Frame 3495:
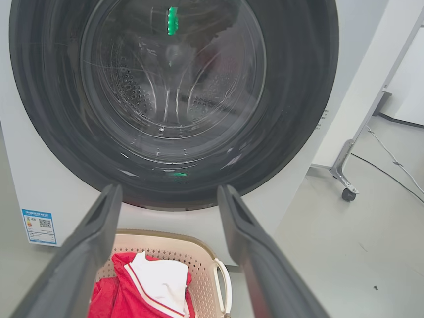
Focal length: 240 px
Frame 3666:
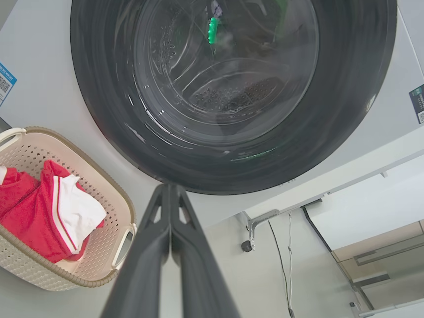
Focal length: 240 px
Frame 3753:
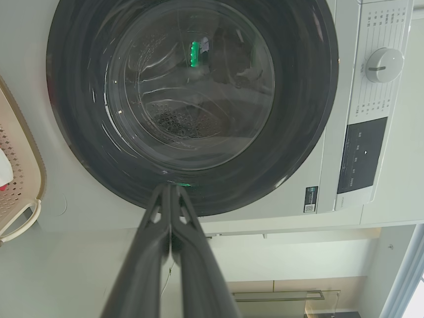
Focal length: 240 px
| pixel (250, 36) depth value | 378 millimeters |
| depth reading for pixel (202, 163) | 454 millimeters |
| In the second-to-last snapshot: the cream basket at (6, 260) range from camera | 307 millimeters |
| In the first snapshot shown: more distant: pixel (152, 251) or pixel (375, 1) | pixel (152, 251) |
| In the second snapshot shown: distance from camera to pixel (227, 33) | 375 millimeters |
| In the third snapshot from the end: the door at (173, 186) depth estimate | 415 millimeters |
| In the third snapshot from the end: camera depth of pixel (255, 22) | 329 millimeters |
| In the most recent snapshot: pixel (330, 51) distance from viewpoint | 344 millimeters |
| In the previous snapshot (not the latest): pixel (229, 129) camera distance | 424 millimeters |
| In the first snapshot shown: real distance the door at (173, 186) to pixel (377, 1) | 388 millimeters |
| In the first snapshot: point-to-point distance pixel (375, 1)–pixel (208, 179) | 334 millimeters |
